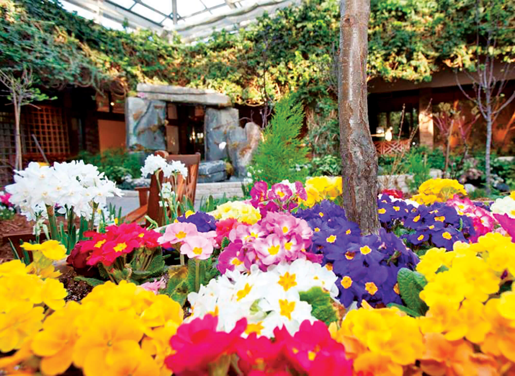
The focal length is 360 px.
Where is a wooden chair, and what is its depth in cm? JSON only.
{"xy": [153, 189], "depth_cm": 323.8}
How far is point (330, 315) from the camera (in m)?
1.290
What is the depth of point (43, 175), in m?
1.824
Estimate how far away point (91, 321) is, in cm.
111.0
